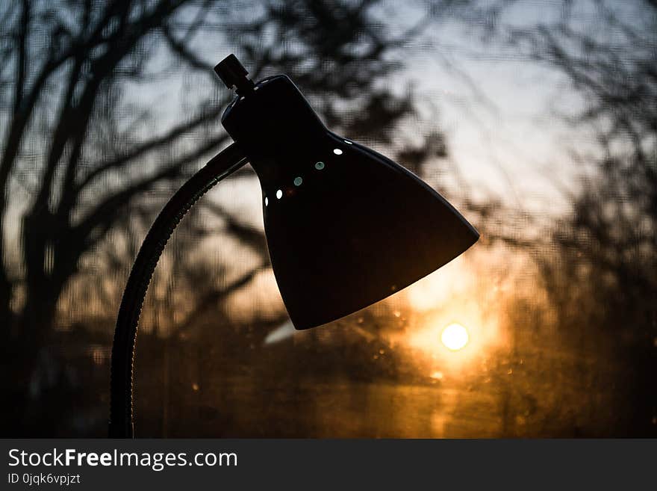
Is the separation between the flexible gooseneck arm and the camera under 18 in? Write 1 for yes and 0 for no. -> 0
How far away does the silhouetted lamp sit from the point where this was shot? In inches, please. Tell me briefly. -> Roughly 21.3 in.
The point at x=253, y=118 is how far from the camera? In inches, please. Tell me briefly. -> Maybe 21.7 in.
